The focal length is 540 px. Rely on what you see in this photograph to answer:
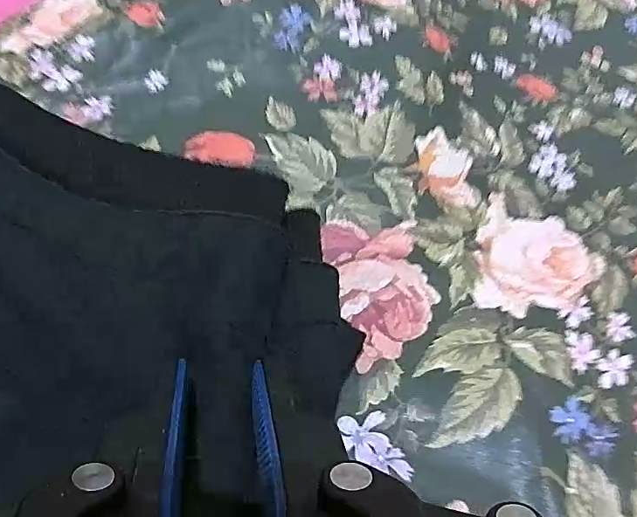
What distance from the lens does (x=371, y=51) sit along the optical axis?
249mm

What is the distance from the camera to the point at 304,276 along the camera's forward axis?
168 mm

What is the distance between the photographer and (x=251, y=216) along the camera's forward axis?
0.166 metres

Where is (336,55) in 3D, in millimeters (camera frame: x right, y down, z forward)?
(11, -97, 247)

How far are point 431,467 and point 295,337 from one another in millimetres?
61

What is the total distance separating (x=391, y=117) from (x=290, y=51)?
59 mm

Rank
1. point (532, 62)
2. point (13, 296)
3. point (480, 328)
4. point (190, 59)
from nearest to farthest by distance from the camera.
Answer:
point (13, 296), point (480, 328), point (190, 59), point (532, 62)

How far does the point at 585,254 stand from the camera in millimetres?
207

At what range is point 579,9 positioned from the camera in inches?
12.07

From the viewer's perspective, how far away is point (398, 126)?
0.229 meters

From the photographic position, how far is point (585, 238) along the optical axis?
212 millimetres

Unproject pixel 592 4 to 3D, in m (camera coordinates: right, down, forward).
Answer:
(0.197, -0.167, 0.308)

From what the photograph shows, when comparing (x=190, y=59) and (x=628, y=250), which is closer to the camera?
(x=628, y=250)

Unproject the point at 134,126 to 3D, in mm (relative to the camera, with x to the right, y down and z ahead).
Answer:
(-79, -58, 220)

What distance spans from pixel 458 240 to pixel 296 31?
0.411 feet

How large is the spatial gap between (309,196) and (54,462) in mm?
139

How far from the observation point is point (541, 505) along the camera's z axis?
148 millimetres

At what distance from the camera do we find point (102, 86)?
223 mm

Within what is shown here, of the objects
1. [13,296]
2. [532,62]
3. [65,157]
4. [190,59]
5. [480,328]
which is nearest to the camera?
[13,296]

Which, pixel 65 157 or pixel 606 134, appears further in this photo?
pixel 606 134

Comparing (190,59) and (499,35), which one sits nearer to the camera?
(190,59)

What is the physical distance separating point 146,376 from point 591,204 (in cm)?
20.1
